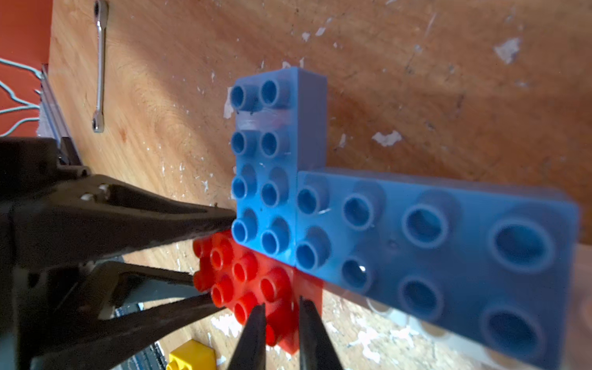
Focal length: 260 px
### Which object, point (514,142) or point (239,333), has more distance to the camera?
point (239,333)

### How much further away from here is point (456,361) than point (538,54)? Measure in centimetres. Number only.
2.3

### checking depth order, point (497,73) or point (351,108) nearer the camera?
point (497,73)

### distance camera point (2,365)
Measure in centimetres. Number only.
8.5

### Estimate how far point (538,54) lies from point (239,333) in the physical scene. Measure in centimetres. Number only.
20.1

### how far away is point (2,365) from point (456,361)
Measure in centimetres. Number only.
15.8

